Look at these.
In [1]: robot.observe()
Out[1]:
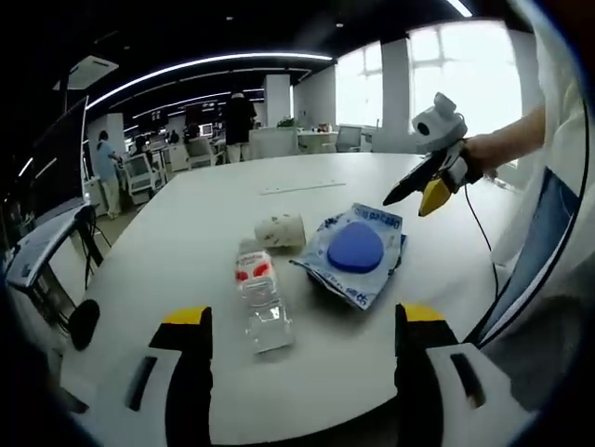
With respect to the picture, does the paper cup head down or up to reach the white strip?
Up

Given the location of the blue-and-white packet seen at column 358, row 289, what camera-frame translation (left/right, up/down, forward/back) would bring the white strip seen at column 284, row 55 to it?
Right 19.6 inches, down 145.4 inches and back 115.1 inches

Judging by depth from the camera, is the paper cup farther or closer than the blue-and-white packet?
Farther

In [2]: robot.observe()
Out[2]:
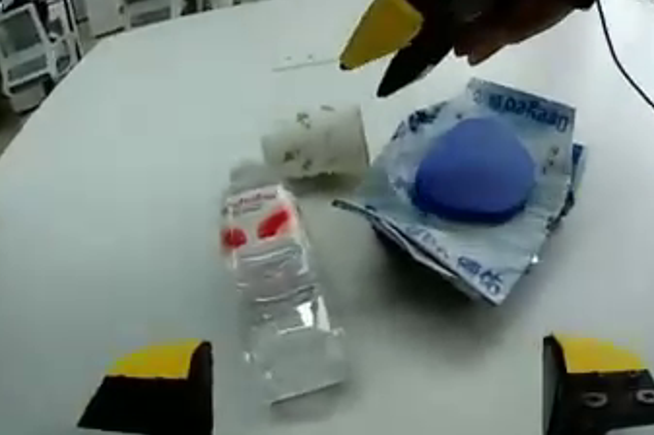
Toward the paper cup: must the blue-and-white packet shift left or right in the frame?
Left

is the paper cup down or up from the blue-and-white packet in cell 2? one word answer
Up

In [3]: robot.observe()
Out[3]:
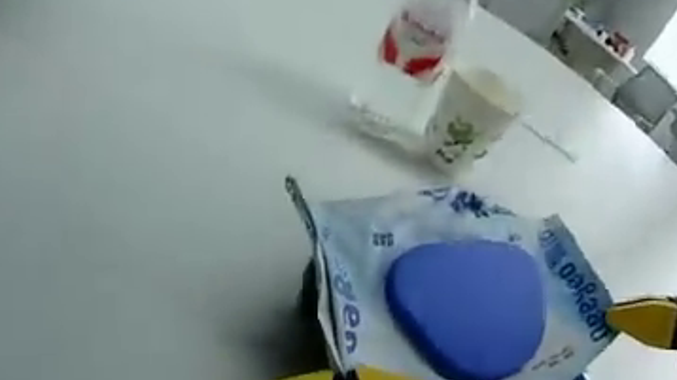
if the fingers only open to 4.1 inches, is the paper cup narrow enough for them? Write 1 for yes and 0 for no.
1

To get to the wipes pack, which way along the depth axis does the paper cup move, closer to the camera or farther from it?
Closer

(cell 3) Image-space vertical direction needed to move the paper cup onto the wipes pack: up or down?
Down

